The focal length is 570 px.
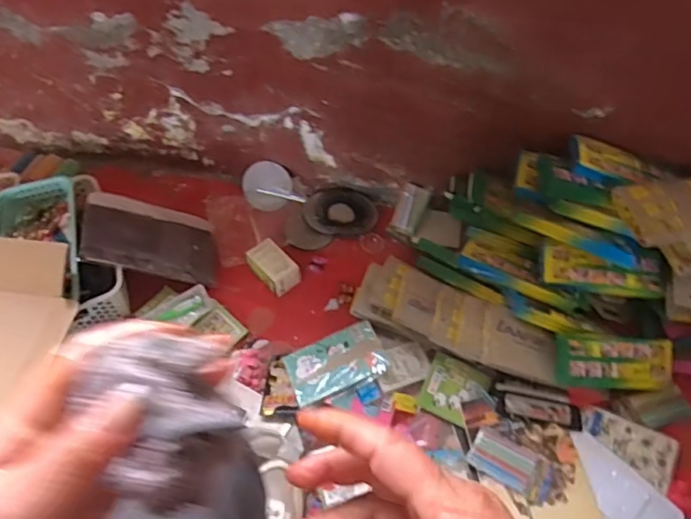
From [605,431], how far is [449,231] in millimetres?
421

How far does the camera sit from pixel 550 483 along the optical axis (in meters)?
0.76

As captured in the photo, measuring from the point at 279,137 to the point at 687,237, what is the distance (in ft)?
2.16

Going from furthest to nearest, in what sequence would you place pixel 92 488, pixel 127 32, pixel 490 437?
pixel 127 32
pixel 490 437
pixel 92 488

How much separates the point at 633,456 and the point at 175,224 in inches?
31.81

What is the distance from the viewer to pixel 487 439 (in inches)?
31.58

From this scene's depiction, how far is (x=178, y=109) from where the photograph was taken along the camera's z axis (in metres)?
0.99

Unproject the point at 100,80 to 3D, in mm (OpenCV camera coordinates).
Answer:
(-424, -309, 982)

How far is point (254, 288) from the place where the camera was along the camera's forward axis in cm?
98.9

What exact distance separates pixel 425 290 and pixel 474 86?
312mm

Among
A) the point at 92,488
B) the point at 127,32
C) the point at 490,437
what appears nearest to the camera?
the point at 92,488

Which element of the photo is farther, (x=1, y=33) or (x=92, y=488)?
(x=1, y=33)

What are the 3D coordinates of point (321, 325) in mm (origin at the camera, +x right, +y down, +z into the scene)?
(-41, 109, 941)

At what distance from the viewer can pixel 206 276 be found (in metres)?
0.99

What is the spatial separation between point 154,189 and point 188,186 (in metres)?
0.08

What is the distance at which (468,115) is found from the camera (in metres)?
0.89

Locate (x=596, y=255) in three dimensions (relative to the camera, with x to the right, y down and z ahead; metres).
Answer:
(0.370, -0.006, 0.837)

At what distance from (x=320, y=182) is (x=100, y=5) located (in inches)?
18.17

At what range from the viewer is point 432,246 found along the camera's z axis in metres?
0.96

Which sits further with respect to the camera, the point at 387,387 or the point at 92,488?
the point at 387,387

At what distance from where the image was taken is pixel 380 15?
785mm

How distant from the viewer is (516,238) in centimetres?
93.0
